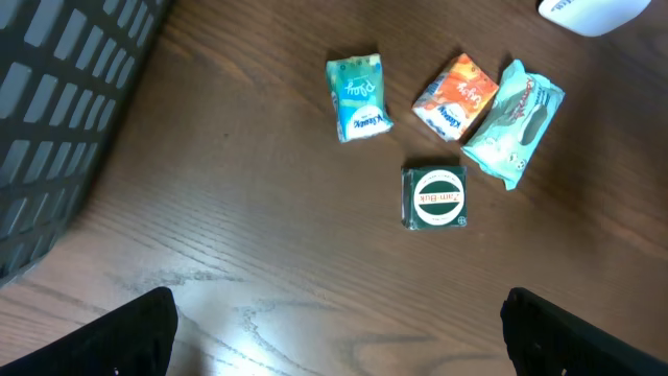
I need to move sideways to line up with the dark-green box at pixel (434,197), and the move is 9.9 centimetres right.
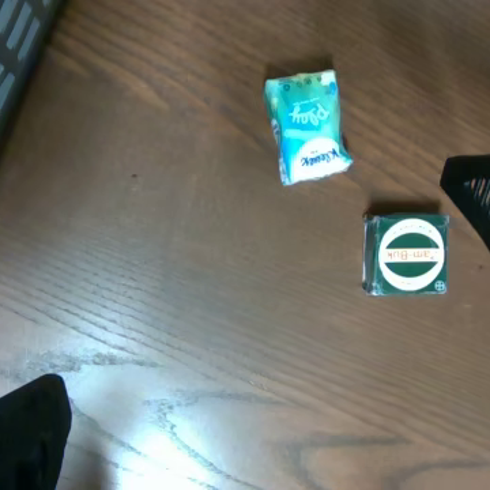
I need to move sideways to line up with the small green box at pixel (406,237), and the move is 10.0 centimetres right.
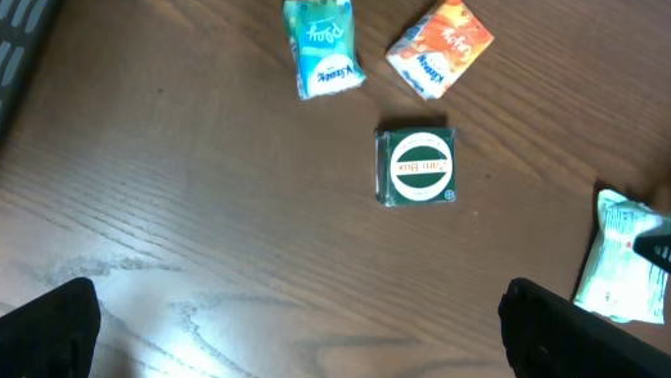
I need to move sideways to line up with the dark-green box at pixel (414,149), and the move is 9.6 centimetres right.
